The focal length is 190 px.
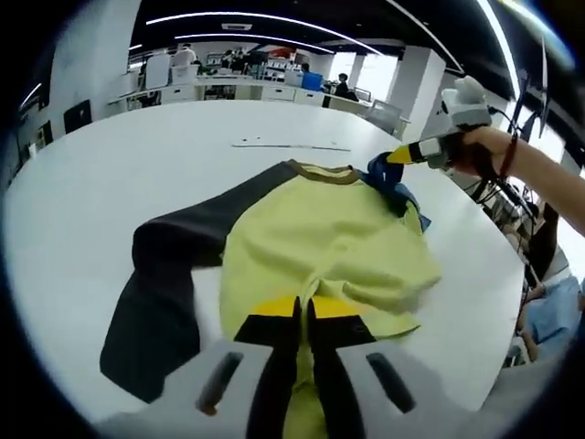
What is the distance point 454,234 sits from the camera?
11.17 inches

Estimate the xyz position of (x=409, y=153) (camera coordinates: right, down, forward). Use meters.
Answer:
(0.150, -0.087, 0.230)

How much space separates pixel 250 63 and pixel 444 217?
5.713 meters

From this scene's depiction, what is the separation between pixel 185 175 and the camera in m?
0.247

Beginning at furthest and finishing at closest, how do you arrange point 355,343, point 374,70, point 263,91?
point 374,70 > point 263,91 > point 355,343

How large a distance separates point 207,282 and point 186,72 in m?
2.152

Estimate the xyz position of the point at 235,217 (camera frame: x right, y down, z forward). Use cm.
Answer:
(-7.3, 0.2, 20.5)

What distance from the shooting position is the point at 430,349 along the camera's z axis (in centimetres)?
12.2

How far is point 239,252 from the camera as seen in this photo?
0.168 metres

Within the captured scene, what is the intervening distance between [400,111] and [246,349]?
10.203ft

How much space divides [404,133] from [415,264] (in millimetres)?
4397

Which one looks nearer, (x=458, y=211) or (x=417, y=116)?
(x=458, y=211)

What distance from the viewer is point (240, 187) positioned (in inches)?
9.69

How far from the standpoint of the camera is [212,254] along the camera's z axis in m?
0.165

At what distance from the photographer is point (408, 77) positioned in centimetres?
295.6

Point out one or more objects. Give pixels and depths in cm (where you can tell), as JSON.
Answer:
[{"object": "yellow shirt", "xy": [320, 228], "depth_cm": 20.3}, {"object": "blue sleeve", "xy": [395, 182], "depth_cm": 28.6}, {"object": "white table", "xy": [82, 182]}, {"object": "strip", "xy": [289, 145], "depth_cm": 39.7}, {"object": "brown collar", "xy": [322, 173], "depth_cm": 30.7}]

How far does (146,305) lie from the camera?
10.5 cm

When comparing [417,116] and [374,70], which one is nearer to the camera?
[417,116]
